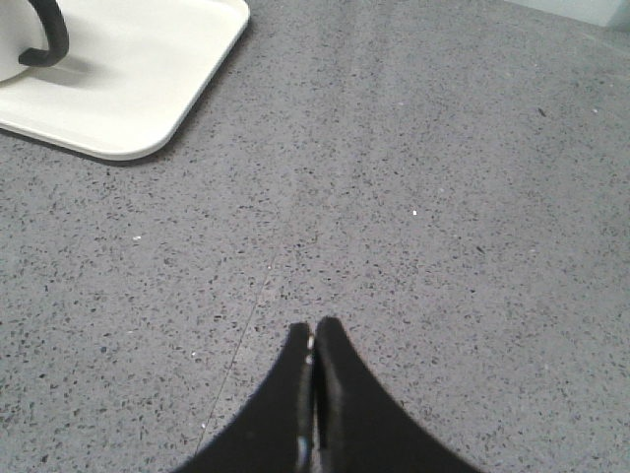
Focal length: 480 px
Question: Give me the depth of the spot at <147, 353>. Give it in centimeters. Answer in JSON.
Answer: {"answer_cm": 24.1}

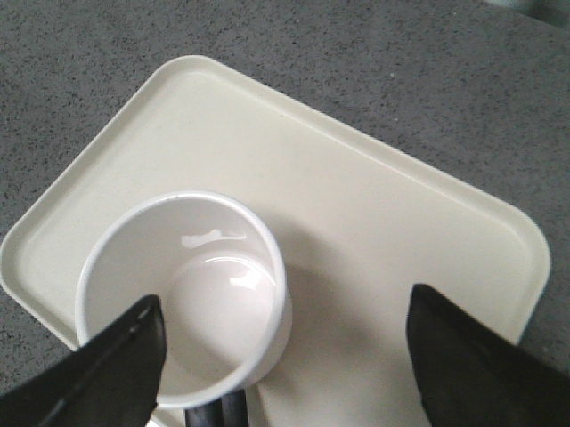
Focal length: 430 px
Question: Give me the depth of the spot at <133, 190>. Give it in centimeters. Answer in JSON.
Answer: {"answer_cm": 31.1}

